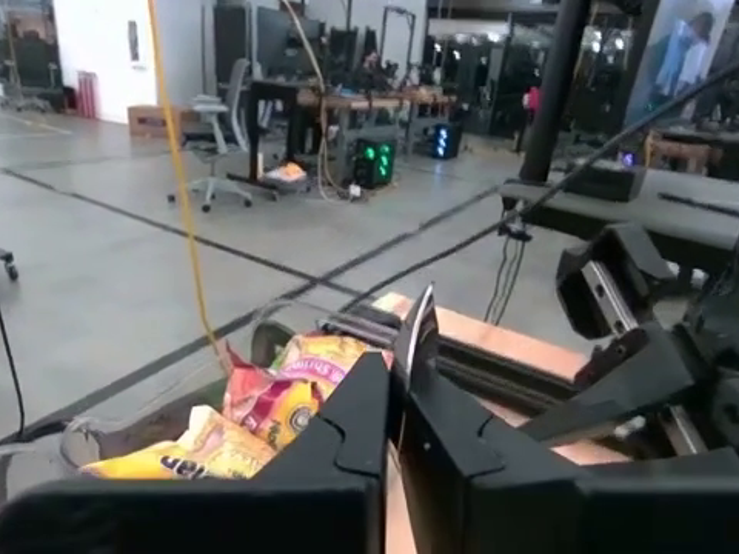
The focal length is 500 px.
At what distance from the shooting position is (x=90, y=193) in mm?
3975

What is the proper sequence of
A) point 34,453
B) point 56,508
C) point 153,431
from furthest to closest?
point 153,431 → point 34,453 → point 56,508

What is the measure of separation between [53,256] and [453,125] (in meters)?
4.24

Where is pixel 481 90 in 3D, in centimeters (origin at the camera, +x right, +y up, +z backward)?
(119.0, 201.1, -545.9)

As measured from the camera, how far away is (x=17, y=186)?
3.91 m

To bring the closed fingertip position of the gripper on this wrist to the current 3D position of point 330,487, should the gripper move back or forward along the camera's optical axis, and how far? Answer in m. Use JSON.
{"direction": "back", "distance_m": 0.075}

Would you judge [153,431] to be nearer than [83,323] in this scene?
Yes

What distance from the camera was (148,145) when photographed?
5.54 meters

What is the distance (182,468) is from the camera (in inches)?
10.24

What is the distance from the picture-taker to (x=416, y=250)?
3453mm

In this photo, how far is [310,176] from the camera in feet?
14.94

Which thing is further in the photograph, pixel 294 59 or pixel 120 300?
pixel 294 59

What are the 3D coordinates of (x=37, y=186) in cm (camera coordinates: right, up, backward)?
(-277.0, 75.2, -396.4)

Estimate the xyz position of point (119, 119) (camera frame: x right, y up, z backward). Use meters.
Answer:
(-3.141, 1.980, -6.046)

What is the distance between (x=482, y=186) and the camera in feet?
16.70

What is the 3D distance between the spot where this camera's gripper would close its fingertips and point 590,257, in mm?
174

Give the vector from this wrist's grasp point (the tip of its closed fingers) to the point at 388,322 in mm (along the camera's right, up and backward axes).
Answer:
(21, -39, -538)

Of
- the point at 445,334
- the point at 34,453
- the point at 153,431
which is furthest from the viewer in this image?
the point at 445,334

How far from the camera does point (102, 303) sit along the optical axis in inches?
93.55

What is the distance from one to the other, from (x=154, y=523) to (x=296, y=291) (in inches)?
106.81

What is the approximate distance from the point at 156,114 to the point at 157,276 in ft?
12.81

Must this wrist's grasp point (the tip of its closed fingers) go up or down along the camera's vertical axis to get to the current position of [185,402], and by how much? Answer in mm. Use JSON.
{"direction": "down", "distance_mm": 75}

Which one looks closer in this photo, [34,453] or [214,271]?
[34,453]

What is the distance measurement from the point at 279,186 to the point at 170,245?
133.9cm

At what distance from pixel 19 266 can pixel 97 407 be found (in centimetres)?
142.5

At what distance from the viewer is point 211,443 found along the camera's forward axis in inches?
12.15

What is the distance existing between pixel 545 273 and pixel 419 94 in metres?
2.83
